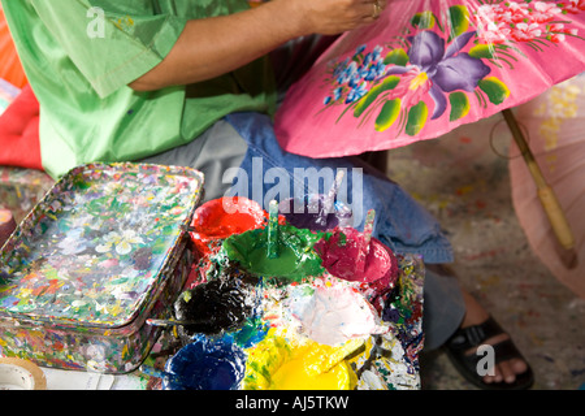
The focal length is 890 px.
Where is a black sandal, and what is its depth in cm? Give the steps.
Location: (473, 359)
Edge pixels: (453, 336), (532, 384)
Apparent span = sqrt((532 - 453)^2 + (384 - 336)^2) = 92 px
Actual span ≈ 14.9 cm
Distance from the camera = focal length * actual span / apparent span = 890 * 14.9 / 92 = 144.1 cm
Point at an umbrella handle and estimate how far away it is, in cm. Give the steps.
Location: (542, 186)
Edge pixels: (506, 109), (571, 248)
Apparent span = sqrt((571 - 506)^2 + (248 - 109)^2) = 153 px
Actual span ≈ 22.0 cm
Distance from the camera = focal length * actual span / apparent span = 890 * 22.0 / 153 = 128.0 cm
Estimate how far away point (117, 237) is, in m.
1.018
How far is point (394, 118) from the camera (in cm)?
104.1
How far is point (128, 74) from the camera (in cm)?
109.6
